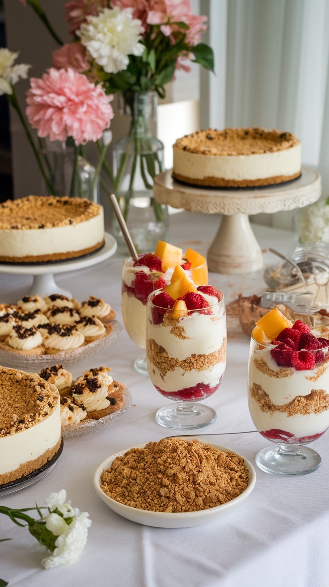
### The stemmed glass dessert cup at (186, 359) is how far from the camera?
120.6 centimeters.

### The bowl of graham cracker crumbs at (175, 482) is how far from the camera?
109.1 centimeters.

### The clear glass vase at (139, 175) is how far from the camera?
191.0 centimeters.

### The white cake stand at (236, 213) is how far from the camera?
162.7 centimeters.

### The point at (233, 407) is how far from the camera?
131.3 centimeters.

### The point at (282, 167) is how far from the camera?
169.3 centimeters.

